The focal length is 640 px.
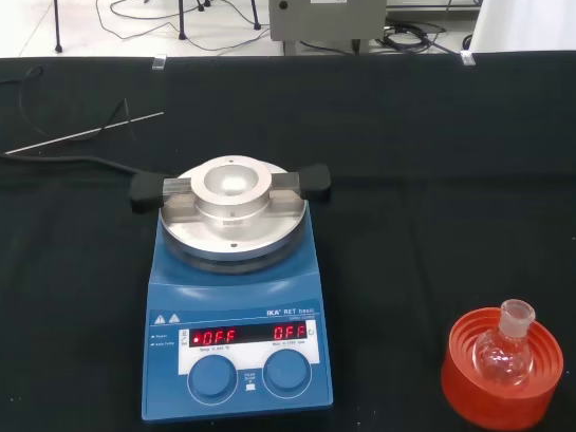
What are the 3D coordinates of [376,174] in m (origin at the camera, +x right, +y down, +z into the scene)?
(0.112, -0.052, 0.812)

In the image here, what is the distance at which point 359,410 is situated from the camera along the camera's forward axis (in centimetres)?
56.1

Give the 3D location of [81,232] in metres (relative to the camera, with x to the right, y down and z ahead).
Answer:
(-0.230, 0.019, 0.731)

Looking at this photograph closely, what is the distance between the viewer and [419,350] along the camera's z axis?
60.8 centimetres

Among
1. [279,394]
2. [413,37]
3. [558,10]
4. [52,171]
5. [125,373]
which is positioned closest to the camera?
[279,394]

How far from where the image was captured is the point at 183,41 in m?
2.639

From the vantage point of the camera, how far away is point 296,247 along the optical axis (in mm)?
621

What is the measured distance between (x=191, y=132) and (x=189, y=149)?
1.56 inches

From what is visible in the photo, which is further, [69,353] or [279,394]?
[69,353]

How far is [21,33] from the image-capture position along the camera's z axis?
2.691 m

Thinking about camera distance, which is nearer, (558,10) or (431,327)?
(431,327)

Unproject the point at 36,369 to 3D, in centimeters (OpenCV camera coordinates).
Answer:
(-22.6, 13.8, 59.4)

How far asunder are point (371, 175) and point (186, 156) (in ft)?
0.789

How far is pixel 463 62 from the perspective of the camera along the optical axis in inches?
40.83

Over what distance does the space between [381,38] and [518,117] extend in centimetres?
154.5

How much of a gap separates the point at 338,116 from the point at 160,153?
0.256 m

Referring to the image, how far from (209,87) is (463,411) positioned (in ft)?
2.028

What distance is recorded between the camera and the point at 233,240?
59.2 cm

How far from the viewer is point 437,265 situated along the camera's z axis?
0.691 meters

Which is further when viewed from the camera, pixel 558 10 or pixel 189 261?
pixel 558 10

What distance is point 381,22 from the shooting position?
2.324 m

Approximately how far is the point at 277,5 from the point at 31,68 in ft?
4.691

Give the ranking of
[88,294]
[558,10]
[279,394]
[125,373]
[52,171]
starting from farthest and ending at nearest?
[558,10] → [52,171] → [88,294] → [125,373] → [279,394]
